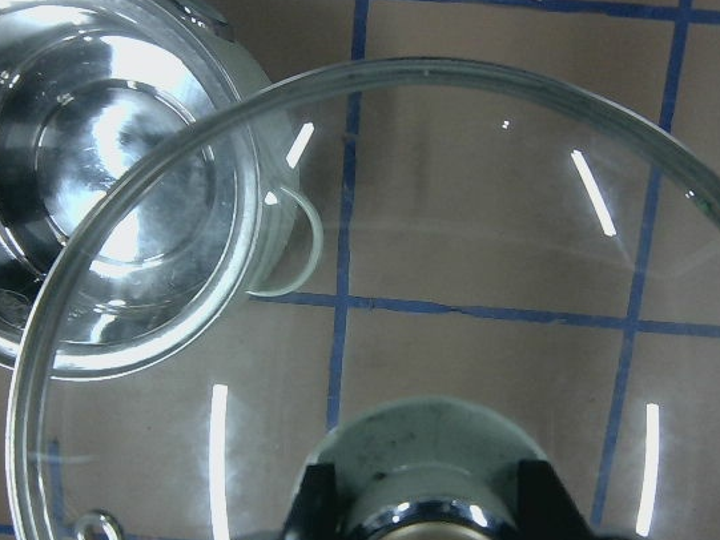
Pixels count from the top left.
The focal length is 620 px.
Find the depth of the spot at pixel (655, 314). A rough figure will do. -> 49 centimetres
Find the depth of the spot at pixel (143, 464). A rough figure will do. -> 47 centimetres
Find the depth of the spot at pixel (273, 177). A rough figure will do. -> 39 centimetres
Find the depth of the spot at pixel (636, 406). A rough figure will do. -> 51 centimetres
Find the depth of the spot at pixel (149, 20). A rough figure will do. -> 35 centimetres
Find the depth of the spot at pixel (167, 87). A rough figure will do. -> 44 centimetres
